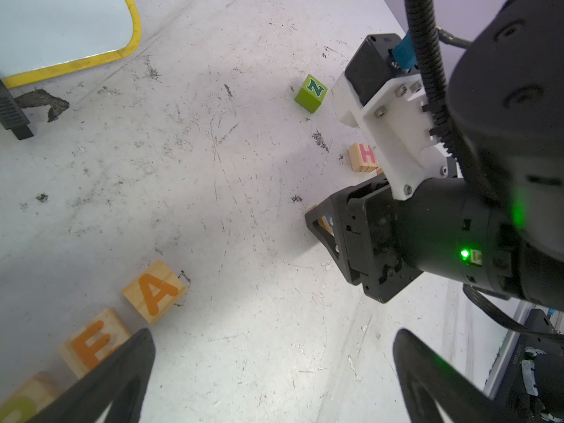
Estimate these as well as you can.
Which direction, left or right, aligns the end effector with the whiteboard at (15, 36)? left
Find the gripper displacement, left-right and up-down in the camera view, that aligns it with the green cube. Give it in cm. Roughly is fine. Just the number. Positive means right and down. +4, -7
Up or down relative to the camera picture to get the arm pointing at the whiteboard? up
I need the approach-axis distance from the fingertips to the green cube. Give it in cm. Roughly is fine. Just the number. 25
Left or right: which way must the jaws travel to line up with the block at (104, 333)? left
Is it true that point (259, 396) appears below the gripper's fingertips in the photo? yes
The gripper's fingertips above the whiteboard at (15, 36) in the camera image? no
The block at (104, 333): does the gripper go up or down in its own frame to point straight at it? down
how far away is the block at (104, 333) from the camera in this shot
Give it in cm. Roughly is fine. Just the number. 15
